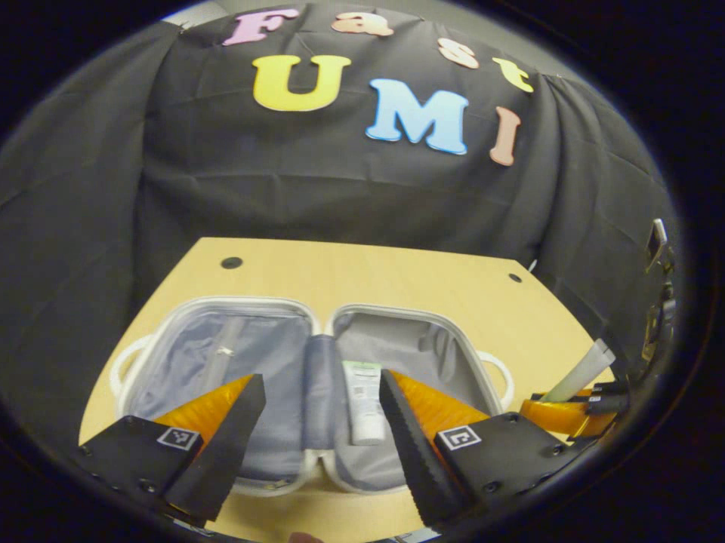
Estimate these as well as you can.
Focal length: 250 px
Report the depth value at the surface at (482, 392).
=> Looks like 27.9 cm.
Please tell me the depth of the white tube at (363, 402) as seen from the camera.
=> It's 27.0 cm away.
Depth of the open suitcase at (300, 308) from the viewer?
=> Approximately 37.8 cm.
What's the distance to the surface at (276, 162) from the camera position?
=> About 79.6 cm from the camera.
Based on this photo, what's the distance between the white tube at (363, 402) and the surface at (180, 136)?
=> Estimated: 119.0 cm.
